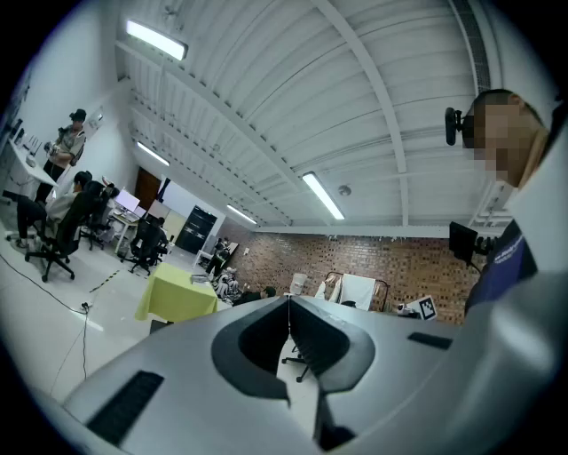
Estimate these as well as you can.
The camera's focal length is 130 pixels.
Pixel (374, 172) is at a depth of 1.74 m.
Measured from the camera, pixel (339, 172) is 2.02 m away.
Seen from the camera, pixel (326, 288) lies further off than pixel (250, 135) by about 0.51 m.
The distance from the camera to pixel (192, 133) is 2.12 m.
The depth of pixel (256, 208) is 4.54 m.
